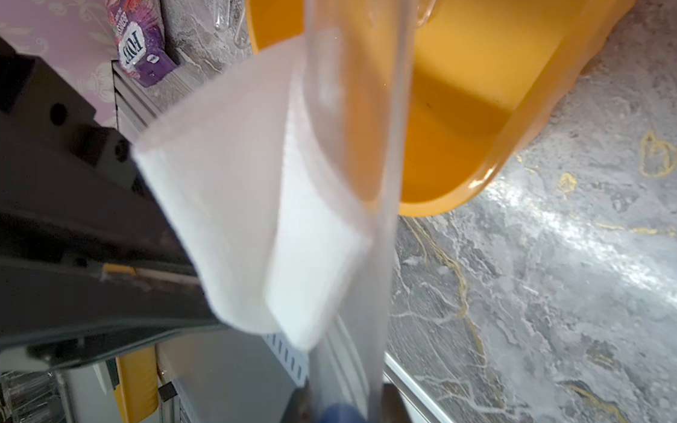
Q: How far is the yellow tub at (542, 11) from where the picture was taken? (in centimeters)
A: 16.2
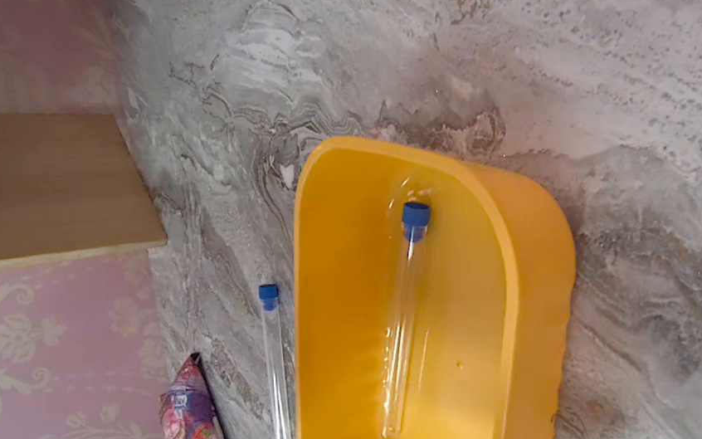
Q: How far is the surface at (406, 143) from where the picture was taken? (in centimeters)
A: 34.9
